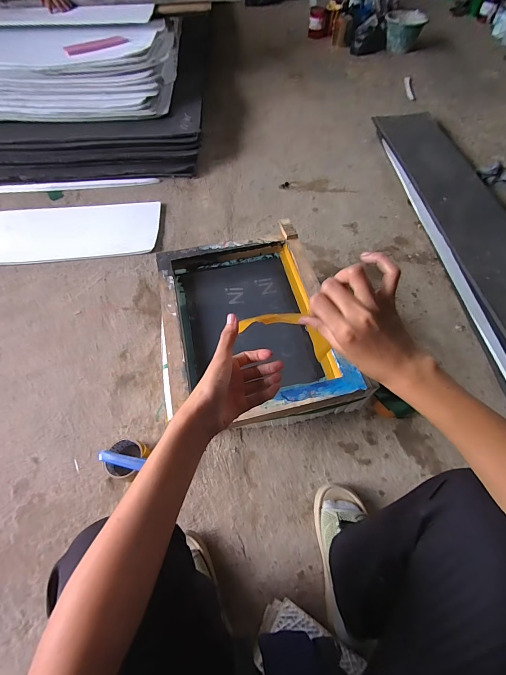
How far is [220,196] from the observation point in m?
1.233

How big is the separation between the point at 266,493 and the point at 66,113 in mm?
1606

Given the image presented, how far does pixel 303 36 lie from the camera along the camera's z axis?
6.896ft

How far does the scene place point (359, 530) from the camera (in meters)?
0.489

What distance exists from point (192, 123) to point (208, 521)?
142.1 cm

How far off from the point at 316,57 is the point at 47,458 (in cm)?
244.1

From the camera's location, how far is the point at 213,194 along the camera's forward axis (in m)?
1.237

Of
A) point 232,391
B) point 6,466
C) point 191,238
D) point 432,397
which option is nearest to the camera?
point 432,397

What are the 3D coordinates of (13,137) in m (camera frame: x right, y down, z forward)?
(-0.971, -0.812, 1.295)

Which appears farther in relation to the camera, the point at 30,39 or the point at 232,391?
the point at 30,39

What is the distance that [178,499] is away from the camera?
0.292 meters

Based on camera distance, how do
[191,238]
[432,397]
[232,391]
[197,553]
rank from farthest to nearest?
[191,238] > [197,553] > [232,391] > [432,397]

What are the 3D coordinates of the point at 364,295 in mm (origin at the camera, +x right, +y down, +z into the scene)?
(101, -38, 288)

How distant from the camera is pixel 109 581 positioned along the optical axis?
0.777 feet

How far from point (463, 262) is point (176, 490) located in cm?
102.7

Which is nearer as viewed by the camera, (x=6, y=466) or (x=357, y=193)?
(x=6, y=466)

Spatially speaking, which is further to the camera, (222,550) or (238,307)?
(238,307)

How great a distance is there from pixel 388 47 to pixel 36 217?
2.179m

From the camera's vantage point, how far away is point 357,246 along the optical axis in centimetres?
105.0

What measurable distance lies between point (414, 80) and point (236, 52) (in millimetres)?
1046

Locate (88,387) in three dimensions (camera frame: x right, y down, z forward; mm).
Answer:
(-414, 126, 806)

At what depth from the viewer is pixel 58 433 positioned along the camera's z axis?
2.435 feet

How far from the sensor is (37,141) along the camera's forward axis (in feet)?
4.236
